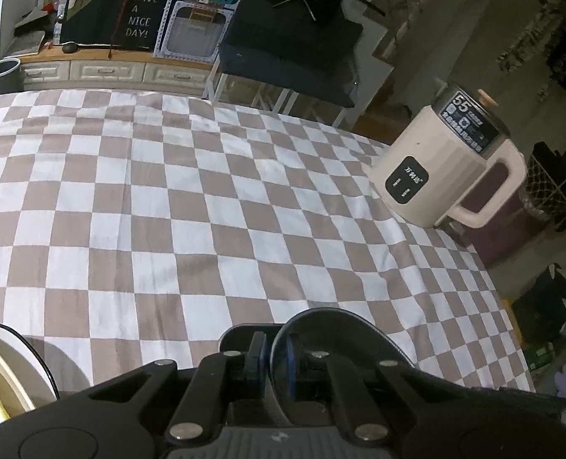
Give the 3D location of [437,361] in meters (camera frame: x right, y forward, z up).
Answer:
(0.181, 0.309, -0.148)

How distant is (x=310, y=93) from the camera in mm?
1626

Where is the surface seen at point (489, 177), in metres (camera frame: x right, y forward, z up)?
(0.321, 0.411, 0.092)

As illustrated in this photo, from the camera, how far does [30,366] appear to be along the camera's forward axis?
0.13 metres

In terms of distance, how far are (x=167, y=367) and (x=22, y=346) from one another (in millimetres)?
129

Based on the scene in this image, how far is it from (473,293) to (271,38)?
5.777 feet

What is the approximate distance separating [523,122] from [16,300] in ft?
8.64

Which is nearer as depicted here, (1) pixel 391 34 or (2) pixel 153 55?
(2) pixel 153 55

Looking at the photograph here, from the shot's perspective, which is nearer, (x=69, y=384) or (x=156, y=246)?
(x=69, y=384)

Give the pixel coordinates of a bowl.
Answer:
(334, 330)

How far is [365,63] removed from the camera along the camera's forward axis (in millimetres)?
1963

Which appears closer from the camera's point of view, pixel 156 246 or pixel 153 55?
pixel 156 246

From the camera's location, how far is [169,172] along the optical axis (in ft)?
1.06

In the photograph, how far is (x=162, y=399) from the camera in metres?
0.07

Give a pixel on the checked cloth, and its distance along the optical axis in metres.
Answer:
(195, 195), 0.319 metres

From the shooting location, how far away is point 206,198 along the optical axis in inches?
12.72

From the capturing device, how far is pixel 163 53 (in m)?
1.59

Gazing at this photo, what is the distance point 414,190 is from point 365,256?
147 mm

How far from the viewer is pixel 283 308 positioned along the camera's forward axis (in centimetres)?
27.6
